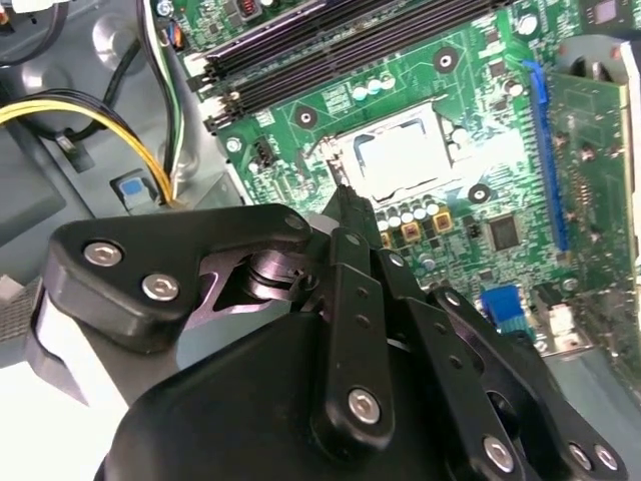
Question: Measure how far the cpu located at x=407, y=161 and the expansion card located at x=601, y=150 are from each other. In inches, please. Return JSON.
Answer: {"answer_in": 3}

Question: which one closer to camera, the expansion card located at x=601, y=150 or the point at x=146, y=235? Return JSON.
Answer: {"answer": "point at x=146, y=235"}

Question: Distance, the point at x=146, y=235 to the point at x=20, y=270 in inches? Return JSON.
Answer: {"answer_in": 7}

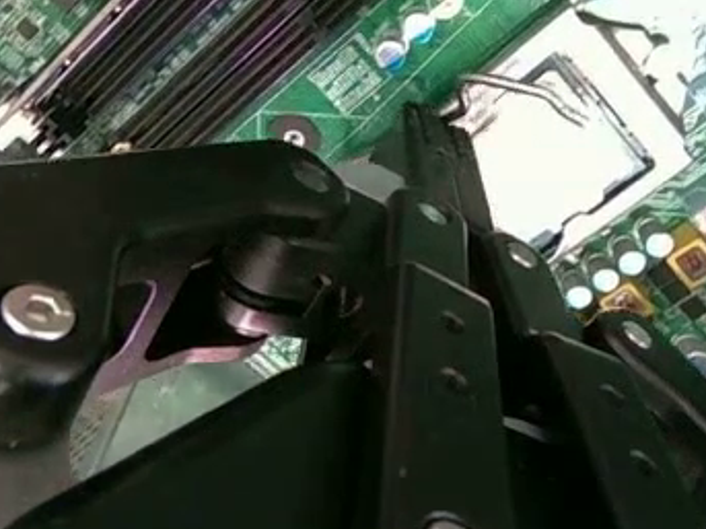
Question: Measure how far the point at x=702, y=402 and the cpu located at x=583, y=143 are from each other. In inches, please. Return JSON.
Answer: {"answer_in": 3}

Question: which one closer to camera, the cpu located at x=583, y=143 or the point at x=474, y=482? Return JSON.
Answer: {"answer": "point at x=474, y=482"}

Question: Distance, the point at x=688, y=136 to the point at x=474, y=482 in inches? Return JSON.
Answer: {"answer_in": 5}

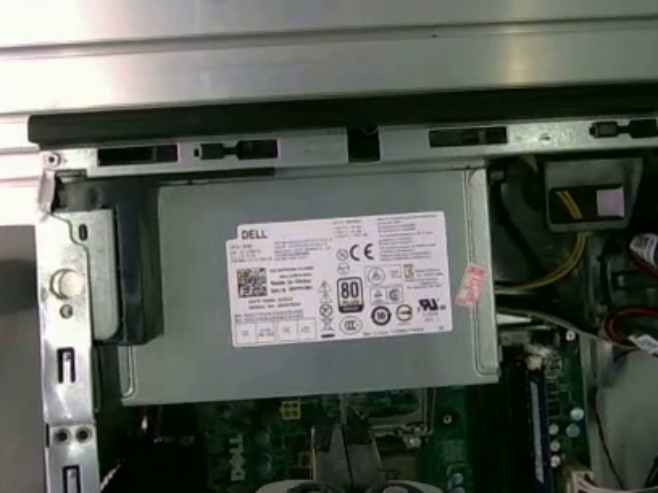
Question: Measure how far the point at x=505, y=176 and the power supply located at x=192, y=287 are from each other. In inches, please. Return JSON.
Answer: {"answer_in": 9}

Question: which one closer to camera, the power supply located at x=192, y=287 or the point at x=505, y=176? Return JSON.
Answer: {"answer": "power supply located at x=192, y=287"}

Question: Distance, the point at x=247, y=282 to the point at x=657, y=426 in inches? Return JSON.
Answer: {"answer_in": 12}

